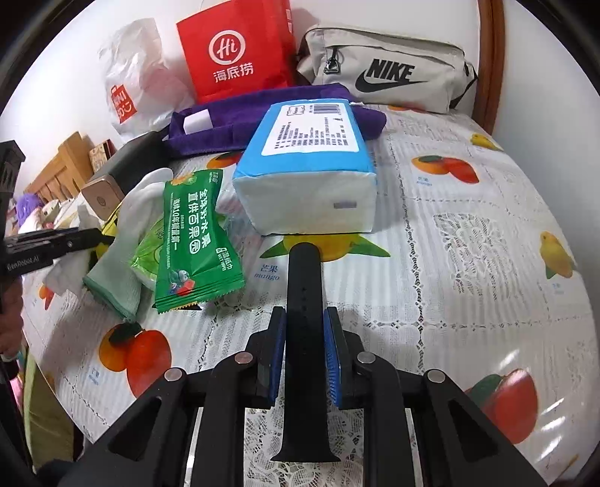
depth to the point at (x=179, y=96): 39.6 cm
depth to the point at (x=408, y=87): 32.1 cm
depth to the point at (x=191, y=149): 27.5 cm
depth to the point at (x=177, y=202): 15.2 cm
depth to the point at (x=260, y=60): 33.6 cm
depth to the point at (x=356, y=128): 15.8 cm
